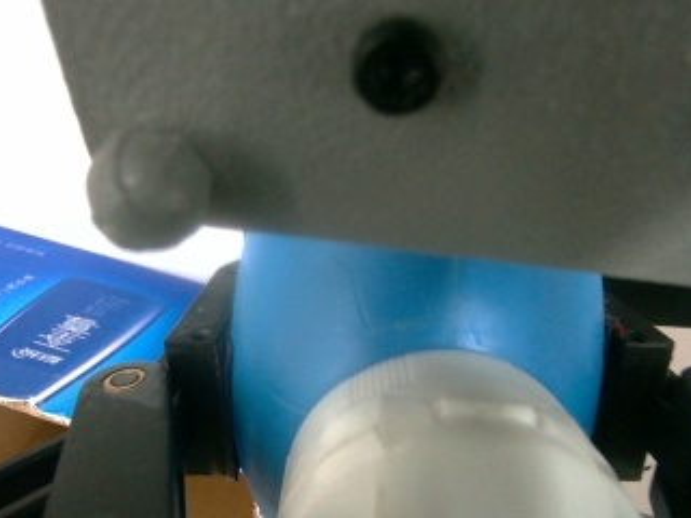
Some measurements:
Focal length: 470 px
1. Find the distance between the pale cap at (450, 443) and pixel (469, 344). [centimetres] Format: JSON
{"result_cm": 1.8}
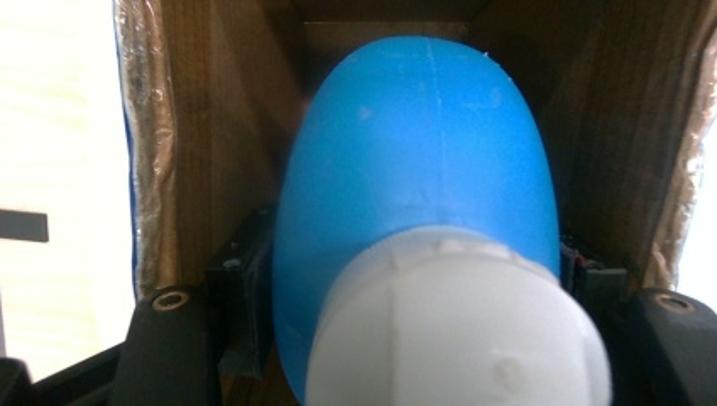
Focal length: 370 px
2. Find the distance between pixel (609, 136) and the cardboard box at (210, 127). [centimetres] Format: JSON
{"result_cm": 8.2}
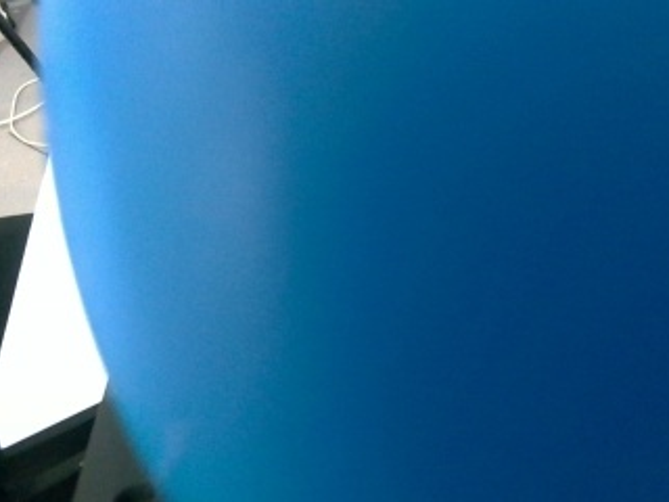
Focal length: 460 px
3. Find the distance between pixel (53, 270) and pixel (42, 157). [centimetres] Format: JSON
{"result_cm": 136.6}
